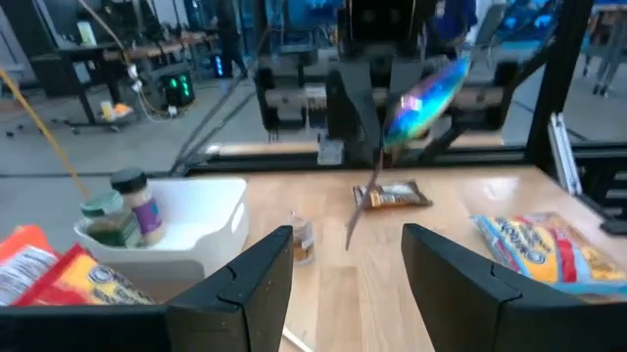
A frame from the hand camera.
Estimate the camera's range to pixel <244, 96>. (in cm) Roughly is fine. 473cm
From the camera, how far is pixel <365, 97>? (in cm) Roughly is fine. 20cm
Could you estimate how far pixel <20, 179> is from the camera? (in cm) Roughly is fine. 272cm
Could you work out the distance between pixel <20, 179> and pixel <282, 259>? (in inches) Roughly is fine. 144in
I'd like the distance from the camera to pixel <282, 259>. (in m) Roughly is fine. 0.09m
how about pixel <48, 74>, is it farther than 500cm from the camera no
